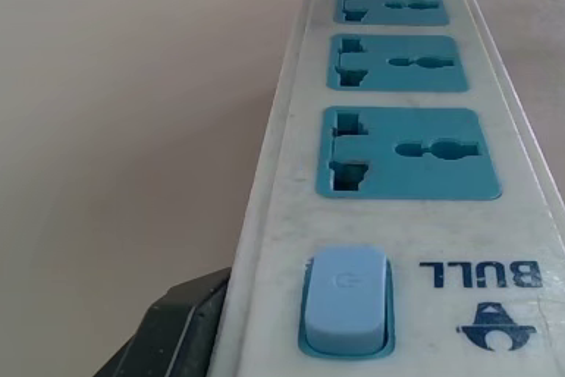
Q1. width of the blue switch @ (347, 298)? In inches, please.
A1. ~0.4 in.

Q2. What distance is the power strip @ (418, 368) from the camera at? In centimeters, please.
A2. ~7.2 cm.

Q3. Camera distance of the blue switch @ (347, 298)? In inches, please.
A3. ~3.0 in.

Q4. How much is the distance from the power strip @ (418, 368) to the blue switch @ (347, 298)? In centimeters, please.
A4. ~1.3 cm.

